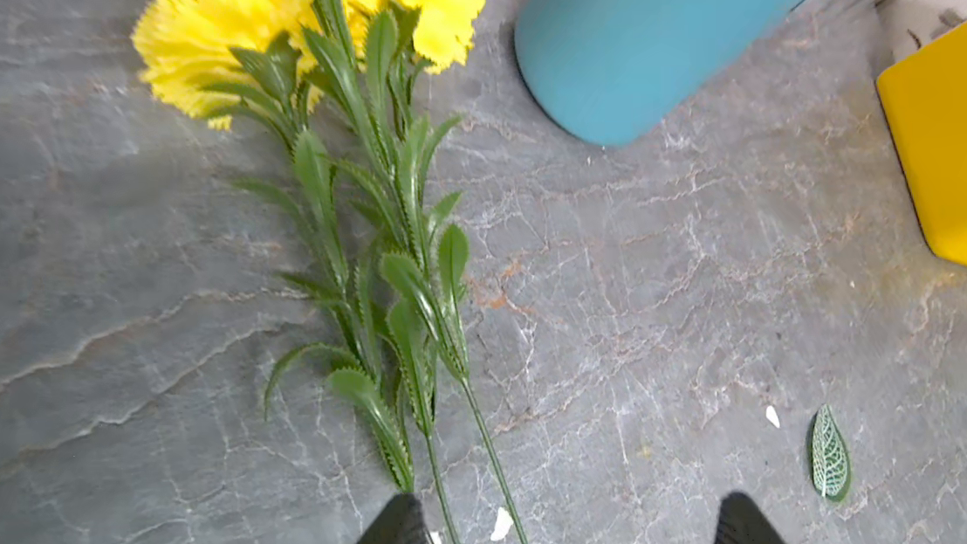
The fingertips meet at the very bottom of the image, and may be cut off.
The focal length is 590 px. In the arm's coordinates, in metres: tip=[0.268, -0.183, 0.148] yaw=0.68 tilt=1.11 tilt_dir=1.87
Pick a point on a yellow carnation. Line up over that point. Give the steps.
Yellow carnation: at (237, 4)
Spot straight below the gripper: (313, 536)
Gap right in the picture ≈ -0.066 m
Gap up in the picture ≈ 0.136 m
Picture right, in the arm's axes = (cos(yaw), sin(yaw)) = (cos(0.68), sin(0.68)) = (0.778, 0.629)
Picture up, in the arm's axes = (-sin(yaw), cos(yaw)) = (-0.629, 0.778)
Move = gap right × picture right + gap up × picture up = -0.066 × (0.778, 0.629) + 0.136 × (-0.629, 0.778) = (-0.137, 0.064) m
Target = tip + move = (0.268, -0.183) + (-0.137, 0.064) = (0.131, -0.119) m
Length of the move = √((-0.137)² + 0.064²) = 0.151 m
Lined up already (within 0.02 m)? 0.151 ≥ 0.02, so no
